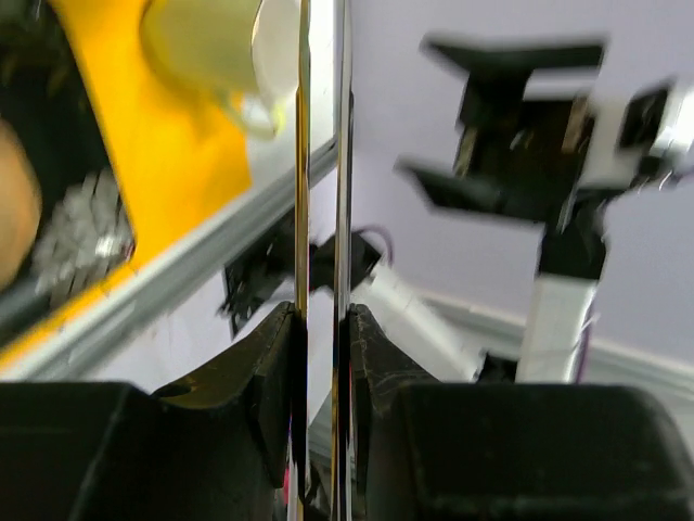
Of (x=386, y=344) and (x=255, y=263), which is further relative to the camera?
(x=255, y=263)

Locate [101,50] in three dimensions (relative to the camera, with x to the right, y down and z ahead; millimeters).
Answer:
(-168, -151, 297)

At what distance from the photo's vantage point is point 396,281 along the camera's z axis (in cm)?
55.3

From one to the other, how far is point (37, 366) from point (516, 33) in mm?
682

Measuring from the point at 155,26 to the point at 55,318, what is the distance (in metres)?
0.233

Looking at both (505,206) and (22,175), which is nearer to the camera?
(22,175)

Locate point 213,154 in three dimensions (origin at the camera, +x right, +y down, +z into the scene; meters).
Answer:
(-0.130, -0.114, 0.439)

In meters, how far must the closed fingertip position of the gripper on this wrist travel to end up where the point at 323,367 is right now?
0.829

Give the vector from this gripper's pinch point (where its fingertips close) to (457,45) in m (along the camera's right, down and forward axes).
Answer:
(0.088, -0.170, 0.145)

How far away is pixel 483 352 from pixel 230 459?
0.548 m

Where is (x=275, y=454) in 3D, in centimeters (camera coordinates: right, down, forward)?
(-1.6, 4.9, 11.0)

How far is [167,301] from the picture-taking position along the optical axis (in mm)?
436

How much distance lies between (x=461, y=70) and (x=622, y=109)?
115 mm

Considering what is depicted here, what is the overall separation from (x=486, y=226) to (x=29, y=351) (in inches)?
26.94

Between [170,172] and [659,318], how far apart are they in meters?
0.805

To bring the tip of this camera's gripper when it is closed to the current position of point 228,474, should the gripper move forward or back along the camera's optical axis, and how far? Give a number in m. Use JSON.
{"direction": "back", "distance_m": 0.082}

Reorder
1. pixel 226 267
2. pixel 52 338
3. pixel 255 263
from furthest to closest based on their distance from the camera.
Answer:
pixel 255 263 → pixel 226 267 → pixel 52 338

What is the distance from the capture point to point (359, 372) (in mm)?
86

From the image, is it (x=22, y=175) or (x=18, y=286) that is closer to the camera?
(x=22, y=175)

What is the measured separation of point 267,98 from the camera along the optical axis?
31.2 centimetres

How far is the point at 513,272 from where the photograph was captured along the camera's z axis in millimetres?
796

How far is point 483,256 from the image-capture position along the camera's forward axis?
0.803m

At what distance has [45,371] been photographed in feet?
1.082

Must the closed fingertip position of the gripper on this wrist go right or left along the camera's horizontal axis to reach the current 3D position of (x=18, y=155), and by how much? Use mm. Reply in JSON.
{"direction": "left", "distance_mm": 188}

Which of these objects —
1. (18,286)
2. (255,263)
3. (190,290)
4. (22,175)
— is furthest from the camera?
(255,263)

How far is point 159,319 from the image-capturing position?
0.431 m

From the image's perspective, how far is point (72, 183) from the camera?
11.66 inches
